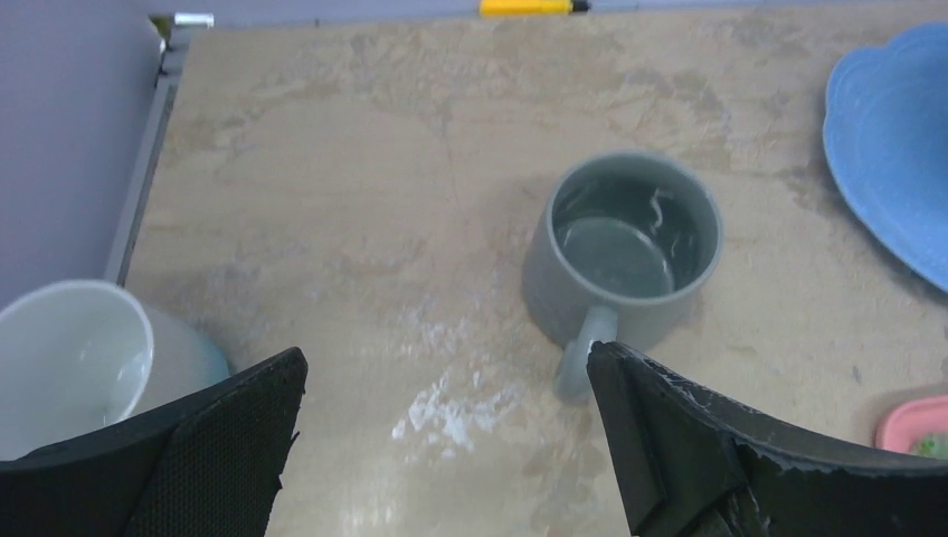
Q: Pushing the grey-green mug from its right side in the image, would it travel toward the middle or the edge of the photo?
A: the middle
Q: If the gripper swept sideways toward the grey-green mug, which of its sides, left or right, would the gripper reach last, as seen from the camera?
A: right
